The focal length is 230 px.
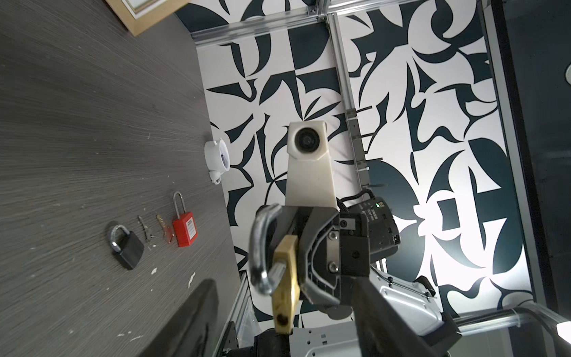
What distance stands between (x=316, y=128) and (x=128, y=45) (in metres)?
0.346

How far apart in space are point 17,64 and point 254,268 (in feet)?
0.872

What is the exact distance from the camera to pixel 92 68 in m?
0.264

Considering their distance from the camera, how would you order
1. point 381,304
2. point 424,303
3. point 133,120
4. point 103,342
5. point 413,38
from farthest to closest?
point 413,38 → point 424,303 → point 133,120 → point 103,342 → point 381,304

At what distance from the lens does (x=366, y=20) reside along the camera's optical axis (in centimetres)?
71.9

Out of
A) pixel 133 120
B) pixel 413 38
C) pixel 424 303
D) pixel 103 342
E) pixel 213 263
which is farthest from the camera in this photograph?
pixel 413 38

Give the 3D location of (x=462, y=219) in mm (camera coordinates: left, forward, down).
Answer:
(-580, 763, 122)

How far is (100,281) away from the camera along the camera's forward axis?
239 mm

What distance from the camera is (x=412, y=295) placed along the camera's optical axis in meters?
0.389

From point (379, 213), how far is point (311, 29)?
26.81 inches

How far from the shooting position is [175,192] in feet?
1.360

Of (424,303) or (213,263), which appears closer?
(424,303)

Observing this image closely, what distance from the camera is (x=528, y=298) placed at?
0.780 metres

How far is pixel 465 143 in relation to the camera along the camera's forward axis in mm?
745

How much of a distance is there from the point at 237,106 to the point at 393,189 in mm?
577

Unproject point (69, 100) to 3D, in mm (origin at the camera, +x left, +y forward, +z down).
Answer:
(225, 229, -76)

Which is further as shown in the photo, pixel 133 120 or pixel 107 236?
pixel 133 120

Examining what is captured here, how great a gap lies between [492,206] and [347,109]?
1.833 feet

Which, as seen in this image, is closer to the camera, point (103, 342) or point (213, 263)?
point (103, 342)

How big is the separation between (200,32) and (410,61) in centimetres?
68.9

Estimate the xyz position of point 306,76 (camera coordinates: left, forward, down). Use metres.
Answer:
(-0.070, 0.737, -0.317)

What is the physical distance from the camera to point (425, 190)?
29.79 inches

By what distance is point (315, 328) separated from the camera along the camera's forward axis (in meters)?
0.471
